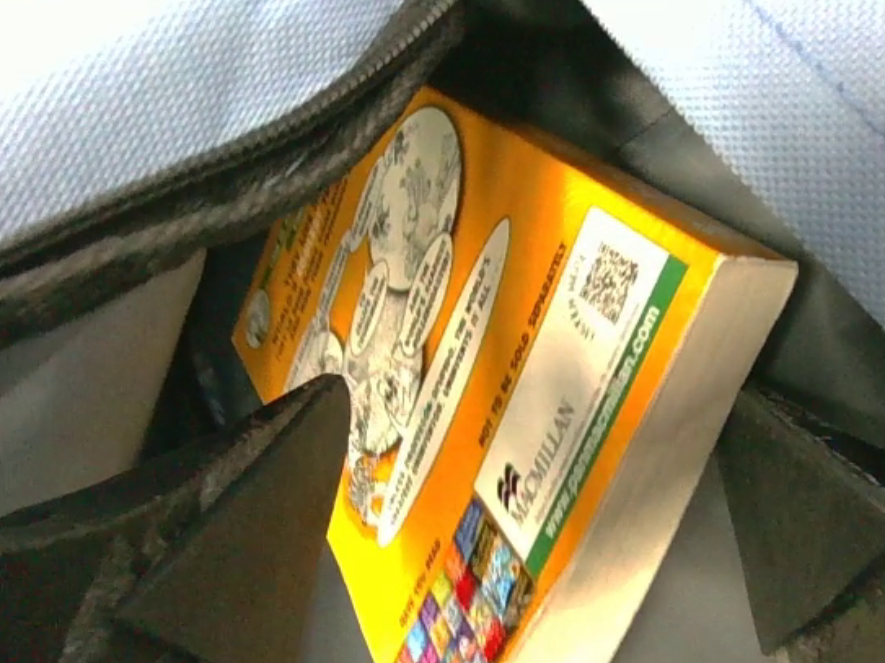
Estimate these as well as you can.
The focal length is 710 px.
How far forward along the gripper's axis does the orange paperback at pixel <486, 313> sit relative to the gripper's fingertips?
0.011 m.
